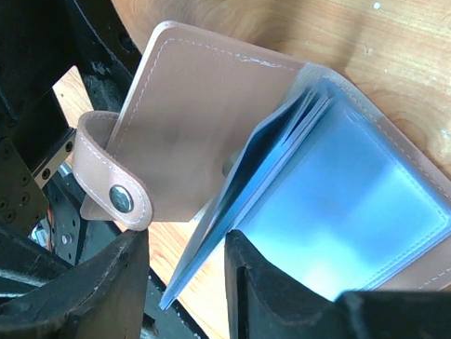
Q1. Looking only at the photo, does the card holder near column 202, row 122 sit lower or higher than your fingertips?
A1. higher

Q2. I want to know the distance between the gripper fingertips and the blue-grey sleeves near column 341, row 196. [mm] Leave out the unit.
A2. 64

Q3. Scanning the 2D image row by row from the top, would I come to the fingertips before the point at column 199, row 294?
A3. yes

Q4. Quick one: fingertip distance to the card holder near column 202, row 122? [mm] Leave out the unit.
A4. 43

